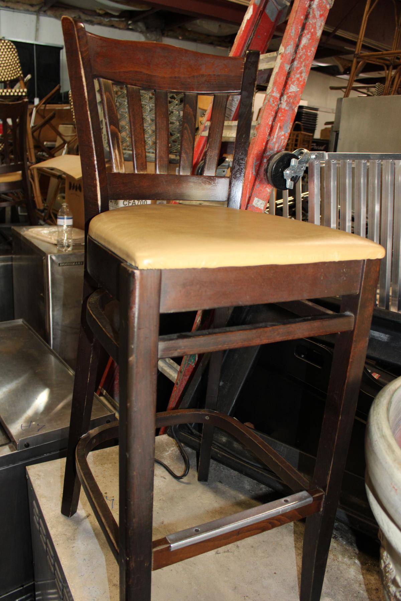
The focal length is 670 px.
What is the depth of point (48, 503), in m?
1.611
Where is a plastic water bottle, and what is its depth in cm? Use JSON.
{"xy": [64, 228], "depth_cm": 272.6}
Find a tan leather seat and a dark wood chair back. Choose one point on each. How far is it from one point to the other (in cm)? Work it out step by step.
Tan leather seat: at (221, 238), depth ≈ 111.5 cm
Dark wood chair back: at (161, 81), depth ≈ 137.7 cm
Offset across the image ≈ 36.2 cm
Depth offset = 137.7 - 111.5 = 26.2 cm
Total distance = √(offset across the image² + depth offset²) = √(36.2² + 26.2²) = 44.7 cm
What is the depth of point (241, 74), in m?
1.439
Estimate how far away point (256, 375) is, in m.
1.854
